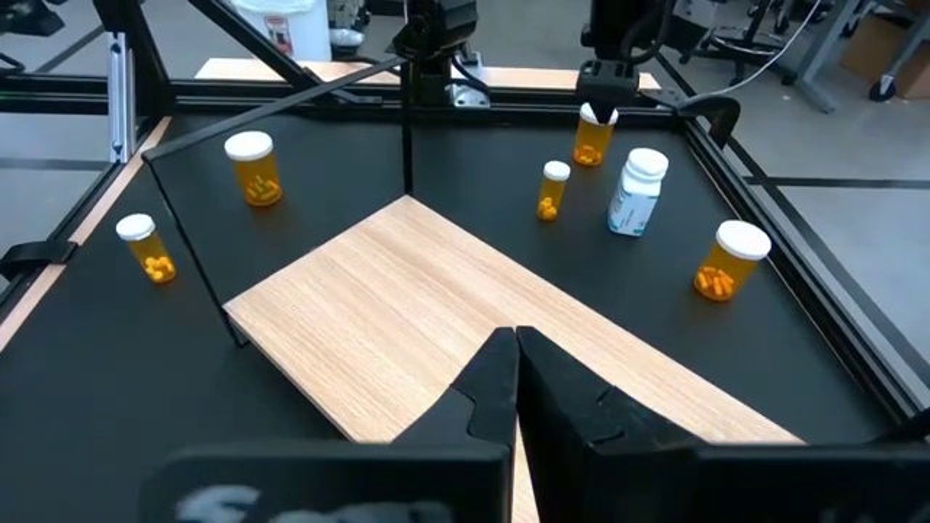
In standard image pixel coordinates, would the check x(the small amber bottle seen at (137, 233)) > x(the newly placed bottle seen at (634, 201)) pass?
No
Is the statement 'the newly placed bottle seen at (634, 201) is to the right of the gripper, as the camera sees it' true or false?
True
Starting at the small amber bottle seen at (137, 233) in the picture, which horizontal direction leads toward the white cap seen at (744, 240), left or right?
Right
